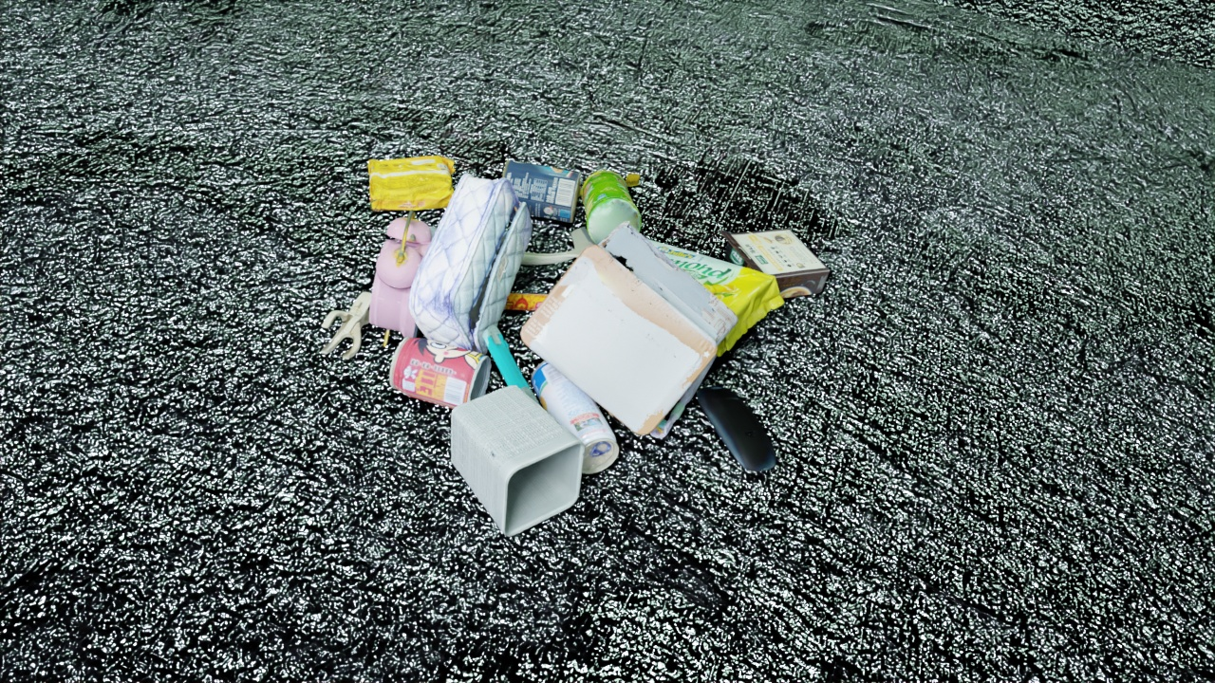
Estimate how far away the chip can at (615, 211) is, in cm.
121.5
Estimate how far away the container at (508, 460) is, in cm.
85.7
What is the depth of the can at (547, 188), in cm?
128.3
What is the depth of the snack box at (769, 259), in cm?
124.3
